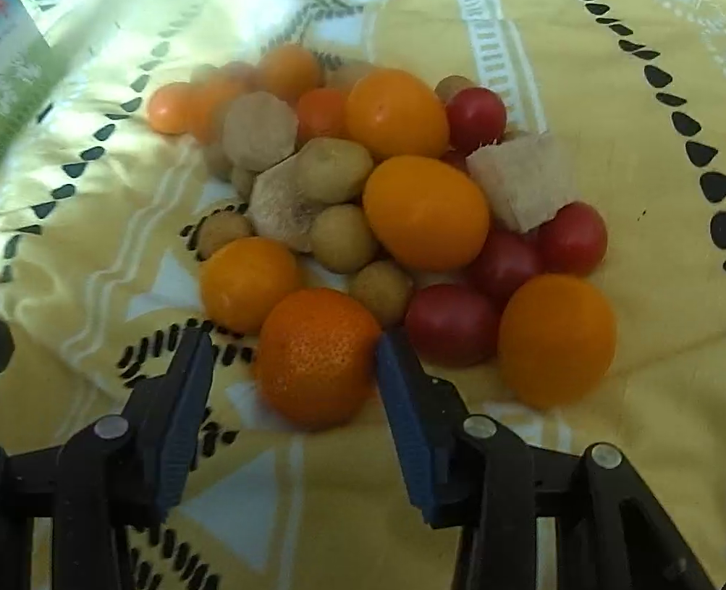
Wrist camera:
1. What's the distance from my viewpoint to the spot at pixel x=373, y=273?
Depth: 0.147 m.
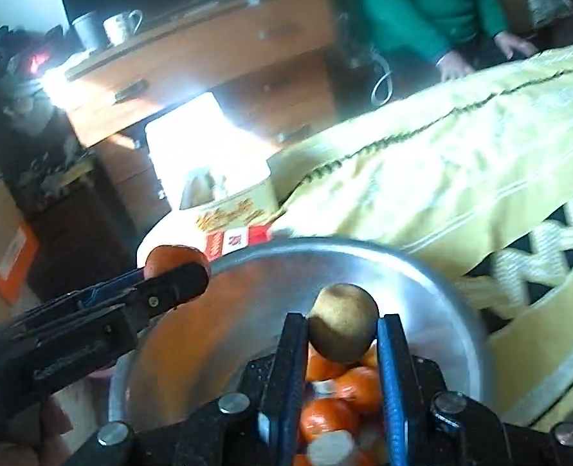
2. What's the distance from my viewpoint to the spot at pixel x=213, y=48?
Depth: 0.960 m.
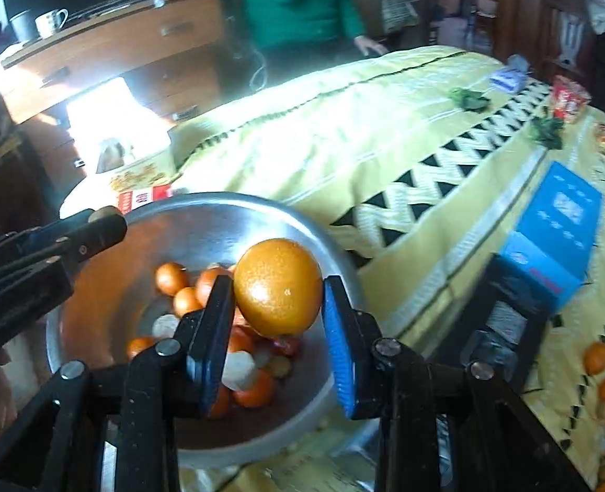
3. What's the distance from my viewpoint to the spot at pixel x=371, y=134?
Depth: 0.569 m.
